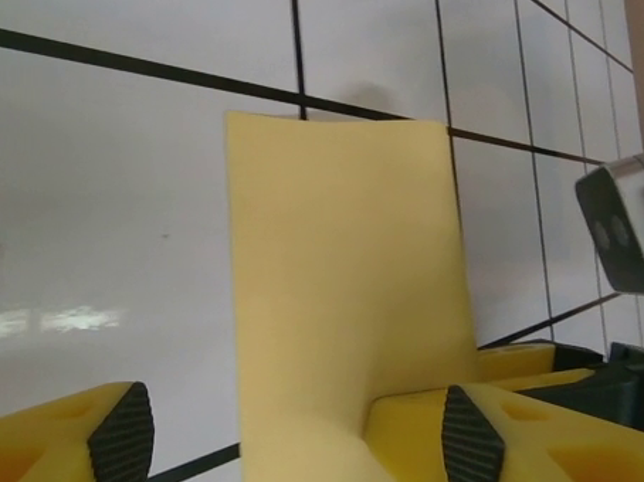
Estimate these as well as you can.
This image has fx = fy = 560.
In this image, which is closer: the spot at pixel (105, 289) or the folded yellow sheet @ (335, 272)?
spot at pixel (105, 289)

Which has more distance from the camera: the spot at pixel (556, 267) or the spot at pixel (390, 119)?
spot at pixel (556, 267)

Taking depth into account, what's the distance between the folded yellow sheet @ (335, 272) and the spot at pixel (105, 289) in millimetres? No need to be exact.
78

